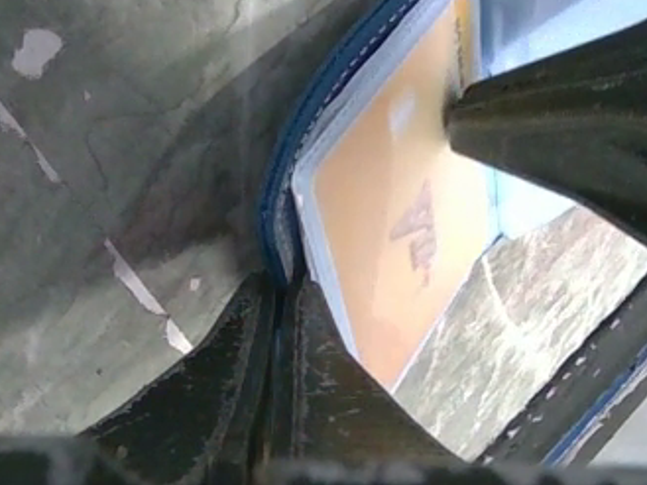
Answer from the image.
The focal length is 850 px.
Between the spot at <26, 326> and the spot at <44, 53>, the one closer to the camera is the spot at <44, 53>.
From where the picture was taken, the spot at <288, 211> is about 150 mm away.
Relative to the camera, the spot at <518, 431> sits at a depth of 349 mm.
The distance from the spot at <34, 6> to the spot at <12, 362> is 62 mm.
The spot at <12, 362> is more remote from the camera than the spot at <34, 6> by 32 mm.
